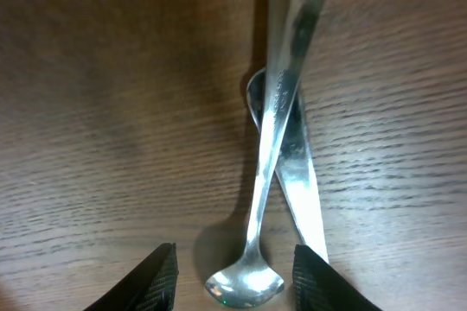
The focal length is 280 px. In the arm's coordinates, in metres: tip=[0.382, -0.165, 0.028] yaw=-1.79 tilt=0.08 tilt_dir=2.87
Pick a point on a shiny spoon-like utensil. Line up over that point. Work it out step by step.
Shiny spoon-like utensil: at (246, 283)
Spot straight below the gripper: (232, 193)
Offset right in the picture ≈ 0.009 m
Offset up in the picture ≈ -0.063 m
Picture right, in the arm's axes = (cos(yaw), sin(yaw)) = (cos(-1.79), sin(-1.79)) = (-0.217, -0.976)
Picture up, in the arm's axes = (-sin(yaw), cos(yaw)) = (0.976, -0.217)
Move = offset right * picture right + offset up * picture up = 0.009 * (-0.217, -0.976) + (-0.063) * (0.976, -0.217) = (-0.063, 0.005) m
Target = tip + move = (0.382, -0.165) + (-0.063, 0.005) = (0.319, -0.160) m
Length of the move = sqrt((-0.063)^2 + 0.005^2) = 0.063 m
Lined up before moving (within 0.02 m)? 0.063 >= 0.02, so no
